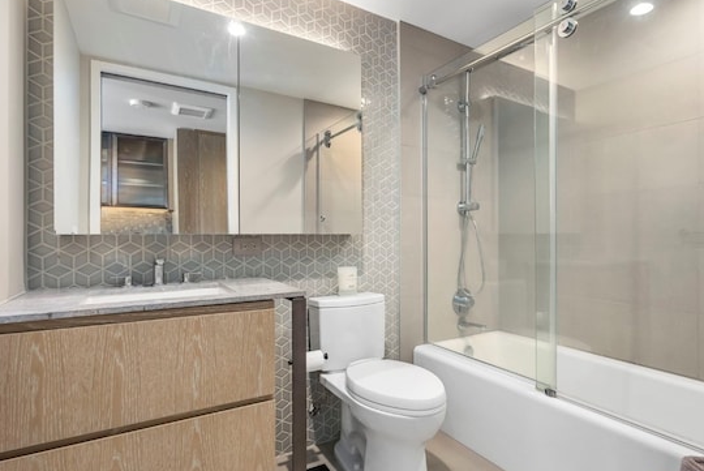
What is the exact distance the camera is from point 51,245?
1447 millimetres

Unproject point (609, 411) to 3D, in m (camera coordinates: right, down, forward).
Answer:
(1.02, 0.70, 1.41)

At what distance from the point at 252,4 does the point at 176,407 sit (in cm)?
178

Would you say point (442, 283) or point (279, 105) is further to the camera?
point (442, 283)

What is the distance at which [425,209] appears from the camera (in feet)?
7.63

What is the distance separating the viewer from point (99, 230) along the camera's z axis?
149 centimetres

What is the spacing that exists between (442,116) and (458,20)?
0.55 metres

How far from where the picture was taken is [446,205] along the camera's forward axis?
2351 millimetres

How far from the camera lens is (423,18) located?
86.6 inches

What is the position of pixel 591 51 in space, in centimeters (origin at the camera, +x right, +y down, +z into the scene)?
(128, -98, 193)

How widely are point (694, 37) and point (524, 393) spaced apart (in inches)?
70.8

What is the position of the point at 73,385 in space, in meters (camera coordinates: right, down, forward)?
(-0.78, 0.42, 1.09)

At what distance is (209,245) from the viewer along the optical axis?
1712 mm

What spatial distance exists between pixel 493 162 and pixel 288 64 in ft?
4.67

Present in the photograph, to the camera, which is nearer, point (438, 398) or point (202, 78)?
point (438, 398)

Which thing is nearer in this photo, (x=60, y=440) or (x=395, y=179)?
(x=60, y=440)

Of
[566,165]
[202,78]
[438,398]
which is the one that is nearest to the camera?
[438,398]

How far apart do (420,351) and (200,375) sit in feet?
4.34

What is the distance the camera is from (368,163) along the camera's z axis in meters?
2.13

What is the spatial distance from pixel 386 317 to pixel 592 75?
177cm

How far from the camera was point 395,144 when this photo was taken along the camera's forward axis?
2.23m

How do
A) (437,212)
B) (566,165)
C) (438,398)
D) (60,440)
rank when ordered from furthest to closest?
(437,212), (566,165), (438,398), (60,440)

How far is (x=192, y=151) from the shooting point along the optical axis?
1.65m
